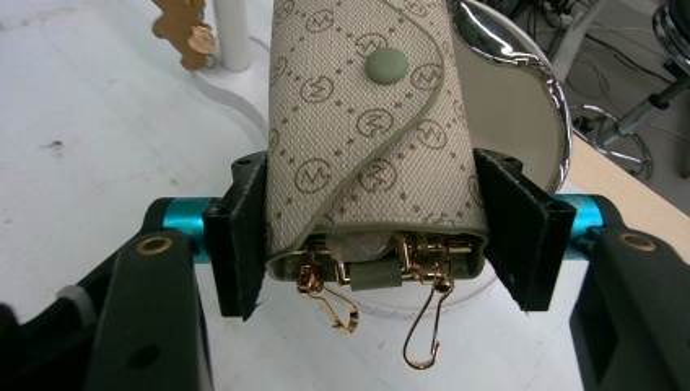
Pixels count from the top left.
Question: Guess how far the surface at (344, 134) is from the lens. Report lengths in inches.
Answer: That's 3.5 in.

Question: What's the 3D distance the beige monogram key pouch located at (366, 123) to the surface at (295, 152), in inches?
Answer: Straight line: 0.8 in.

Question: Estimate depth: the surface at (462, 313). Report lengths in inches.
Answer: It's roughly 8.1 in from the lens.

Question: Does the beige monogram key pouch located at (366, 123) or the surface at (165, 51) sit farther from the camera?
Answer: The surface at (165, 51) is further away.

